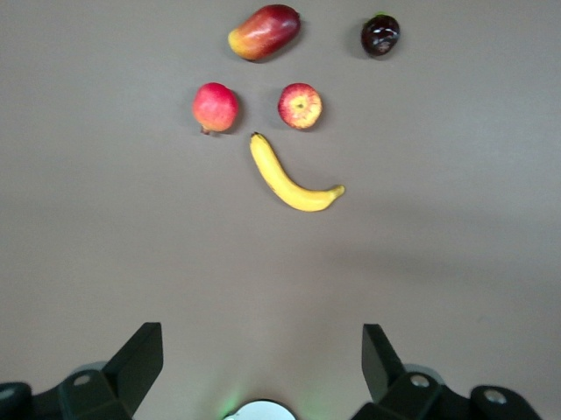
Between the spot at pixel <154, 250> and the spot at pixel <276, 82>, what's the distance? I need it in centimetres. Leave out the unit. 40.4
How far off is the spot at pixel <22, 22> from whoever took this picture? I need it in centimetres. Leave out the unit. 62.2
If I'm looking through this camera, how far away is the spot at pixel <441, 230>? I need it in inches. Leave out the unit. 24.7
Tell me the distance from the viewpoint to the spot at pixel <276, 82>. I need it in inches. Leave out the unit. 23.9
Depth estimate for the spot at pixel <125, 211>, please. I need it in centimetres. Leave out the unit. 67.4
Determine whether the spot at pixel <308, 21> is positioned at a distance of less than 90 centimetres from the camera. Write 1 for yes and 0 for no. 1
